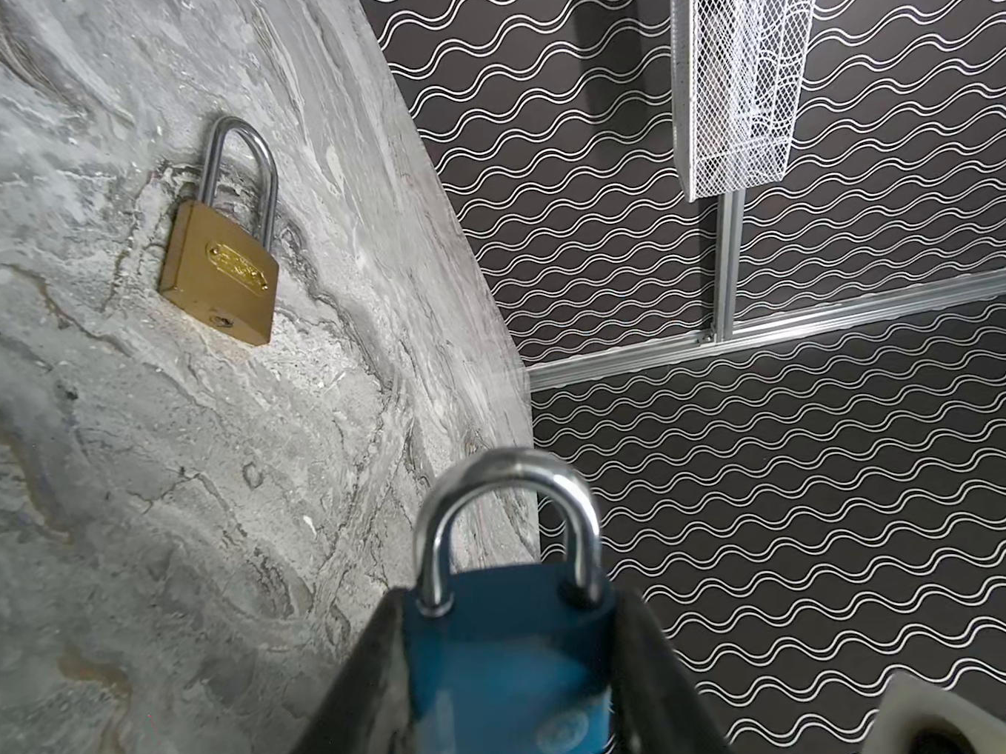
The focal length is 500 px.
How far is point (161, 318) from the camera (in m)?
0.21
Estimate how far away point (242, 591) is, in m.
0.23
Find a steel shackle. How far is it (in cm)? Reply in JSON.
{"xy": [498, 469], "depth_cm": 7.8}
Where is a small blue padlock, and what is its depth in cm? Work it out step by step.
Position in the image: (508, 632)
Opposite edges: (405, 614), (613, 614)
Size in pixels = 613 − 405 = 208 px
Physical size ≈ 3.5 cm
Depth = focal length × physical size / size in pixels = 500 × 3.5 / 208 = 8.4 cm
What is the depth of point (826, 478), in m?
0.80
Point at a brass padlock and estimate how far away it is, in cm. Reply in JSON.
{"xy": [221, 268], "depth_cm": 23.2}
